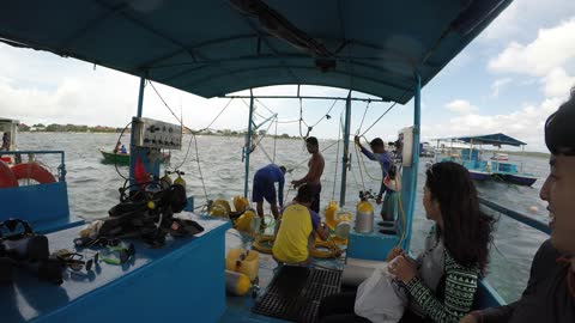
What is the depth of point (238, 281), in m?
3.693
